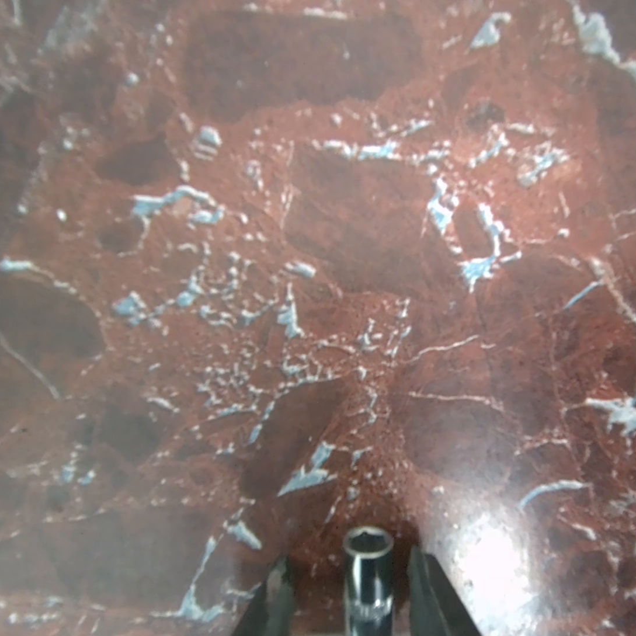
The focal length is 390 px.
the socket side-to-side offset - Right 0.3 cm
the socket distance from viewpoint - 8.7 cm
